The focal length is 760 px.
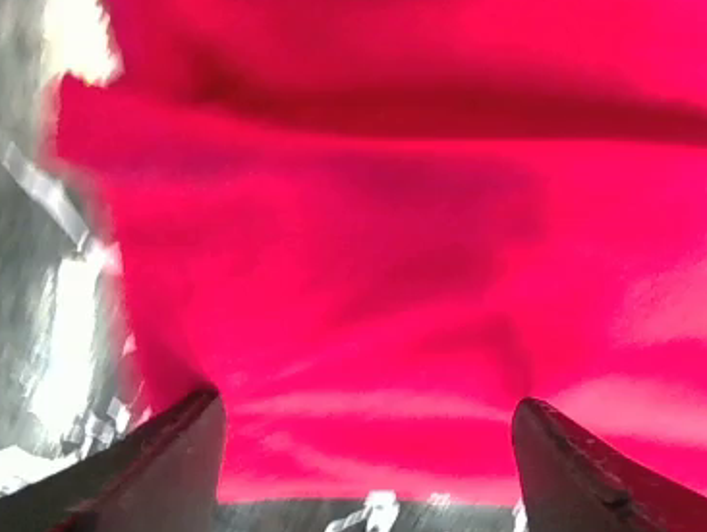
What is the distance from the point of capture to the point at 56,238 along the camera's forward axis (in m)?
0.128

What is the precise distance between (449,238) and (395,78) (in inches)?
1.17

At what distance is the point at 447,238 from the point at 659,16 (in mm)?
46

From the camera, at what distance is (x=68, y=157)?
11.7 centimetres

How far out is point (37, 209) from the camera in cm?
12.4

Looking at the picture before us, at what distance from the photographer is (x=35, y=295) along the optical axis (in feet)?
0.446

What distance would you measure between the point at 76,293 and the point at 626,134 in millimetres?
97

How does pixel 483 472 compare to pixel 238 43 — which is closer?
pixel 238 43

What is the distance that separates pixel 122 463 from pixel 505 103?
0.247 feet

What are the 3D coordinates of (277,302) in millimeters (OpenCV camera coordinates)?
(-13, 7, 132)

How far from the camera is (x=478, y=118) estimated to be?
11.3 centimetres

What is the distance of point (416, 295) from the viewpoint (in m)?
0.133

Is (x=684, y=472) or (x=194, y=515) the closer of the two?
(x=194, y=515)

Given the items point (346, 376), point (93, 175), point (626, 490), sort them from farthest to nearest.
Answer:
point (346, 376) → point (93, 175) → point (626, 490)

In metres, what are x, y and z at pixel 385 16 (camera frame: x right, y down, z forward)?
(0.004, -0.033, 0.104)

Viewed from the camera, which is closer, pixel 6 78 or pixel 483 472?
pixel 6 78

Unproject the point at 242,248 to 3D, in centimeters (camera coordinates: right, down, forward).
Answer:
(-1.8, -0.3, 12.6)

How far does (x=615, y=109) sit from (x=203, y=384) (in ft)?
0.288

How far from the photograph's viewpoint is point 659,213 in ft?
0.405

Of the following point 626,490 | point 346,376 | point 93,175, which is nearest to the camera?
point 626,490

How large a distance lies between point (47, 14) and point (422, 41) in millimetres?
51

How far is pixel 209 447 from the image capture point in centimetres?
14.1

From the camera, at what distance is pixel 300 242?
12.6 centimetres
